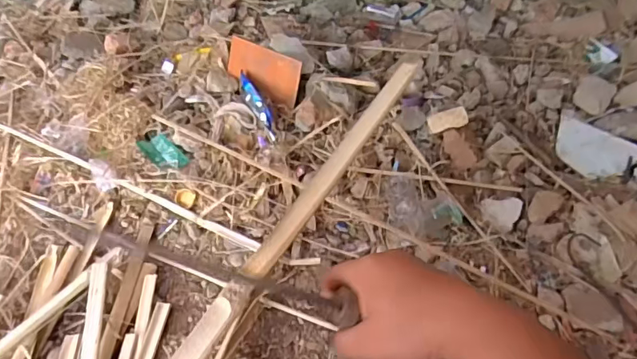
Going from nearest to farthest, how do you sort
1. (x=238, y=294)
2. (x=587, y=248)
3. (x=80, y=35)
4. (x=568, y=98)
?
(x=238, y=294) → (x=587, y=248) → (x=568, y=98) → (x=80, y=35)

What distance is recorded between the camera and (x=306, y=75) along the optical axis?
3.548 feet

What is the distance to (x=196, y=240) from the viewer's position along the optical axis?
3.041 feet

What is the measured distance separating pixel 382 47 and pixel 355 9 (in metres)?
0.21

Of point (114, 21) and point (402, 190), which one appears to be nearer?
point (402, 190)

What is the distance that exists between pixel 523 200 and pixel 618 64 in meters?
0.50

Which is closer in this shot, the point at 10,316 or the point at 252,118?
the point at 10,316

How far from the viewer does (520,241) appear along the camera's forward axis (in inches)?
34.74

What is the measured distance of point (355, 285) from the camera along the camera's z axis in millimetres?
354

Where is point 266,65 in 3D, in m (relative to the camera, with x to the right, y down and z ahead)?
(-0.113, -0.250, 1.057)

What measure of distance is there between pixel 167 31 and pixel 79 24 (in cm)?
24.2

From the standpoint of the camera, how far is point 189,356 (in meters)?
0.34

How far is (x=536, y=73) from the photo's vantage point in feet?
3.69

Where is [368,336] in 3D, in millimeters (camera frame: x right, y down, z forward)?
(35, 109, 335)

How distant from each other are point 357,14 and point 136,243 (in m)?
0.83

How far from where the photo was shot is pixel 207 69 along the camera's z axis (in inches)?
45.08

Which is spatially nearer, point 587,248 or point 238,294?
point 238,294

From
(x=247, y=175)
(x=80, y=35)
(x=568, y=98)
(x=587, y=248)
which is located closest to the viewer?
(x=587, y=248)

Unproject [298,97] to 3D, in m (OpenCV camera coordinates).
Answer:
(-0.044, -0.182, 1.070)

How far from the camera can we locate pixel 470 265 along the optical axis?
2.825ft

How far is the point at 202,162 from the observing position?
3.267 ft

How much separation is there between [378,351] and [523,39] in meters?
1.10

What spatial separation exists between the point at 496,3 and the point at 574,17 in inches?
7.85
